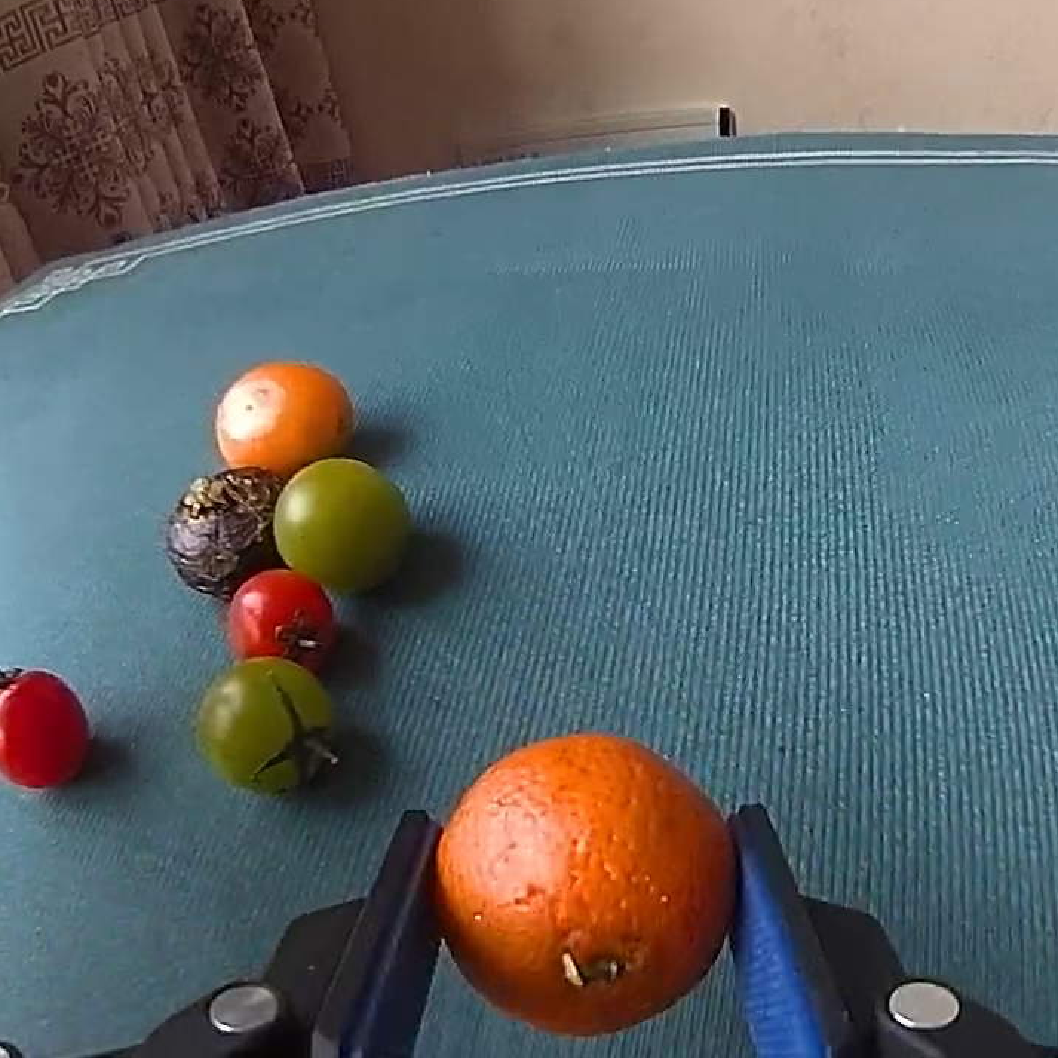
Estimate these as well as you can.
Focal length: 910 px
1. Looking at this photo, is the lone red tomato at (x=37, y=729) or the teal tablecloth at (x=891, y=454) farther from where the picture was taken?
teal tablecloth
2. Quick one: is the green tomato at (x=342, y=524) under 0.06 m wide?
yes
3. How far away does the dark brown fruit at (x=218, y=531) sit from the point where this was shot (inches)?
9.0
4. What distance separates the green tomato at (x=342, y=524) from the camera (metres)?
0.215
